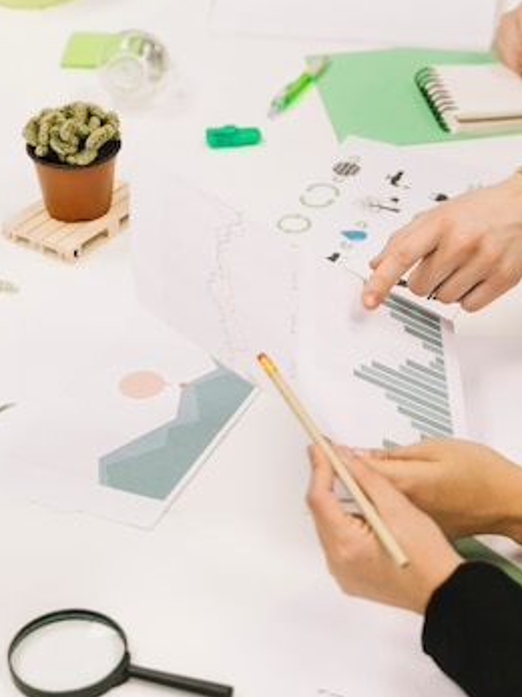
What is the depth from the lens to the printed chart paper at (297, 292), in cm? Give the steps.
Edge pixels: (130, 246), (465, 420)
True span across the line of sight ≈ 30.8 cm
Span in the image = √((465 − 130)² + (420 − 246)²) = 377 px
Focal length ≈ 1290 px
Depth = focal length × true span / span in the image = 1290 × 30.8 / 377 = 105.4 cm
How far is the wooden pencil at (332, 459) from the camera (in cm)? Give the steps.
Edge pixels: (259, 353), (405, 566)
True span across the line of sight ≈ 18.5 cm
Span in the image = √((405 − 259)² + (566 − 353)²) = 258 px
Depth = focal length × true span / span in the image = 1290 × 18.5 / 258 = 92.5 cm
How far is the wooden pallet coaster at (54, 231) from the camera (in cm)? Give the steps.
Edge pixels: (5, 237), (129, 207)
True span across the line of sight ≈ 12.5 cm
Span in the image = √((129 − 5)² + (237 − 207)²) = 128 px
Depth = focal length × true span / span in the image = 1290 × 12.5 / 128 = 126.0 cm
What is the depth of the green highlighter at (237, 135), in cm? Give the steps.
Edge pixels: (205, 138), (262, 135)
True span across the line of sight ≈ 6.2 cm
Span in the image = √((262 − 205)² + (138 − 135)²) = 57 px
Depth = focal length × true span / span in the image = 1290 × 6.2 / 57 = 140.3 cm
